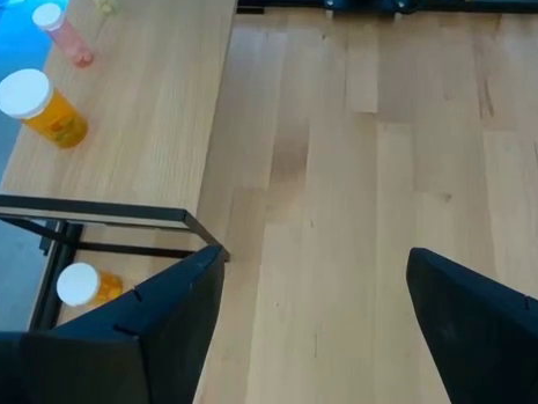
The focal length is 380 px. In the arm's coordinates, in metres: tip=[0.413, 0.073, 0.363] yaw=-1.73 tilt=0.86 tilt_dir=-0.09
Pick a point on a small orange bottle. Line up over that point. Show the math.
Small orange bottle: at (31, 102)
Where the gripper would land: (320, 371)
Error right in the picture ≈ -0.233 m
Error up in the picture ≈ 0.190 m
Picture right, in the arm's axes = (cos(yaw), sin(yaw)) = (cos(-1.73), sin(-1.73)) = (-0.159, -0.987)
Picture up, in the arm's axes = (-sin(yaw), cos(yaw)) = (0.987, -0.159)
Move = error right × picture right + error up × picture up = -0.233 × (-0.159, -0.987) + 0.190 × (0.987, -0.159) = (0.225, 0.200) m
Target = tip + move = (0.413, 0.073) + (0.225, 0.200) = (0.638, 0.273) m
Distance to move = √(0.225² + 0.200²) = 0.301 m
Lined up already (within 0.02 m)? 0.301 ≥ 0.02, so no
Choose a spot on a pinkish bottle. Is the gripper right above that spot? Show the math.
Pinkish bottle: at (50, 17)
Where the gripper would land: (320, 371)
Error right in the picture ≈ -0.237 m
Error up in the picture ≈ 0.284 m
Picture right, in the arm's axes = (cos(yaw), sin(yaw)) = (cos(-1.73), sin(-1.73)) = (-0.159, -0.987)
Picture up, in the arm's axes = (-sin(yaw), cos(yaw)) = (0.987, -0.159)
Move = error right × picture right + error up × picture up = -0.237 × (-0.159, -0.987) + 0.284 × (0.987, -0.159) = (0.318, 0.189) m
Target = tip + move = (0.413, 0.073) + (0.318, 0.189) = (0.731, 0.262) m
Distance to move = √(0.318² + 0.189²) = 0.370 m
Lined up (within 0.02 m)? 0.370 ≥ 0.02, so no
